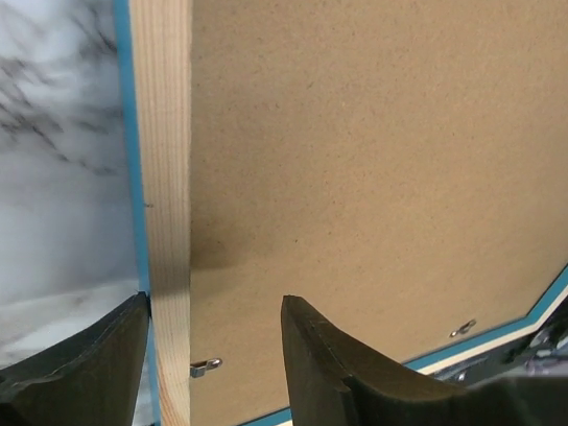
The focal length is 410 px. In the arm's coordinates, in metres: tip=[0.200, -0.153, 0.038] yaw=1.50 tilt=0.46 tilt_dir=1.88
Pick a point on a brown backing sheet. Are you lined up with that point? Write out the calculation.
Brown backing sheet: at (378, 173)
Spot straight below the gripper: (198, 269)
Offset right in the image ≈ 0.081 m
Offset up in the image ≈ 0.025 m
Image right, in the arm's axes = (cos(yaw), sin(yaw)) = (cos(1.50), sin(1.50)) = (0.071, 0.997)
Image up, in the arm's axes = (-sin(yaw), cos(yaw)) = (-0.997, 0.071)
Move = offset right × image right + offset up × image up = 0.081 × (0.071, 0.997) + 0.025 × (-0.997, 0.071) = (-0.019, 0.083) m
New position = tip + move = (0.200, -0.153) + (-0.019, 0.083) = (0.181, -0.070) m
Distance to move = √((-0.019)² + 0.083²) = 0.085 m
Lined up (within 0.02 m)? 0.085 ≥ 0.02, so no
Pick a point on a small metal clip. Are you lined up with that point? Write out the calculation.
Small metal clip: at (197, 369)
Spot straight below the gripper: (198, 269)
Offset right in the image ≈ -0.004 m
Offset up in the image ≈ -0.068 m
Image right, in the arm's axes = (cos(yaw), sin(yaw)) = (cos(1.50), sin(1.50)) = (0.071, 0.997)
Image up, in the arm's axes = (-sin(yaw), cos(yaw)) = (-0.997, 0.071)
Move = offset right × image right + offset up × image up = -0.004 × (0.071, 0.997) + (-0.068) × (-0.997, 0.071) = (0.068, -0.009) m
New position = tip + move = (0.200, -0.153) + (0.068, -0.009) = (0.268, -0.162) m
Distance to move = √(0.068² + (-0.009)²) = 0.069 m
Lined up (within 0.02 m)? 0.069 ≥ 0.02, so no
